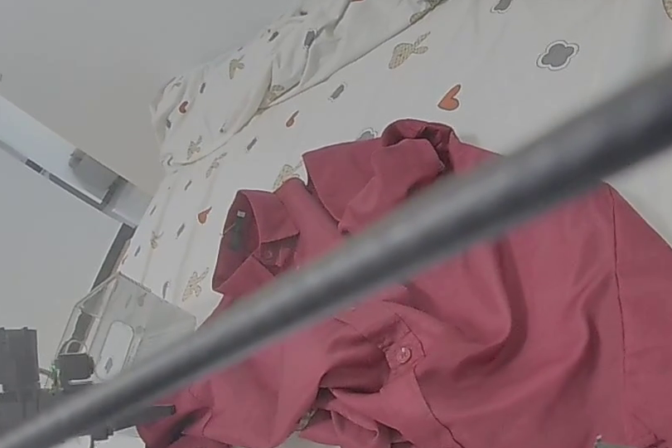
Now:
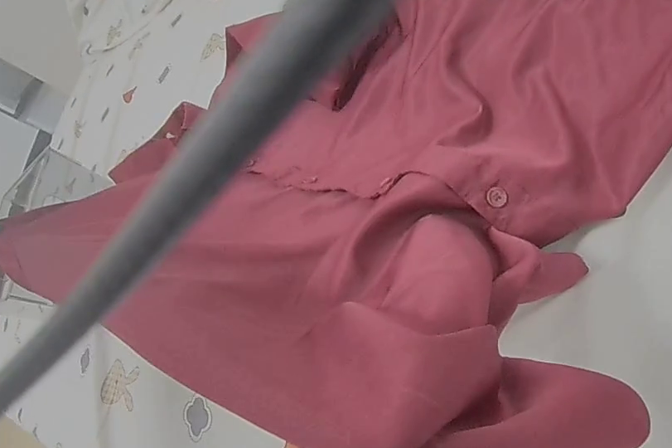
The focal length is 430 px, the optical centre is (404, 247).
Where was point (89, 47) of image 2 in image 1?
[171, 159]
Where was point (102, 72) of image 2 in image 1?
[181, 185]
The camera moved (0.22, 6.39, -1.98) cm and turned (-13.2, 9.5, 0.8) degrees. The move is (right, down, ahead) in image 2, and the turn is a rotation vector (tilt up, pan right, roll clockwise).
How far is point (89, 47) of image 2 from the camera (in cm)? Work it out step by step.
Match in image 1: (171, 159)
Lens distortion: too large to triangulate
Depth by eye ≈ 105.8 cm
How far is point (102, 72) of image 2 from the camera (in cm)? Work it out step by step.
Match in image 1: (181, 185)
Lens distortion: too large to triangulate
Depth by eye ≈ 98.5 cm
